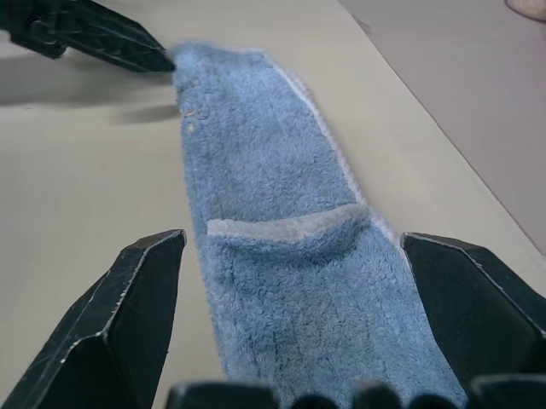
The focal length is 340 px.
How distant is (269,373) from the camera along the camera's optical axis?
140mm

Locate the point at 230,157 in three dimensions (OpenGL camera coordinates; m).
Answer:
(-0.025, 0.031, -0.222)

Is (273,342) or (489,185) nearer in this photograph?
(273,342)

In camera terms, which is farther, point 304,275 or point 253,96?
point 253,96

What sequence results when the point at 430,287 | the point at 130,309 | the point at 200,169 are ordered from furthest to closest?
the point at 200,169 → the point at 430,287 → the point at 130,309

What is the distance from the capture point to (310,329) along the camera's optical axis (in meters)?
0.151

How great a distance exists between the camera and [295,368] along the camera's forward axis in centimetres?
14.2

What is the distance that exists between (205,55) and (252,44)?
2.02 inches

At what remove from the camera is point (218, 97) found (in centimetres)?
26.0

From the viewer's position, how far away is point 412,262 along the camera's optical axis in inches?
3.87

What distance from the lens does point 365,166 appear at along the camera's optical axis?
240mm

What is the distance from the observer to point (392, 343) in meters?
0.154

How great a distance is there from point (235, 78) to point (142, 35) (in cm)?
7.6

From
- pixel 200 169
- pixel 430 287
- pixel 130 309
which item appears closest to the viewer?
pixel 130 309

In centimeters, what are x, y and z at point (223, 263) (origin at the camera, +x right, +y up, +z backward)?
(-2.3, -2.9, -16.6)

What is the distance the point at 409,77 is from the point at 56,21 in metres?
0.299

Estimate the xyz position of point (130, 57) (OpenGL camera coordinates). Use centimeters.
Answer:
(-10.2, 10.8, -24.8)

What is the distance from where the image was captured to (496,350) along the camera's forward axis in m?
0.065

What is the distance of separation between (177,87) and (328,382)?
0.743 ft

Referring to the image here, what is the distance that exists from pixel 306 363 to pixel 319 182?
0.366 feet

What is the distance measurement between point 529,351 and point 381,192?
173 millimetres

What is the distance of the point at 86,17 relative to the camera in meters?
0.225

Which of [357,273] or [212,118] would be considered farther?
[212,118]
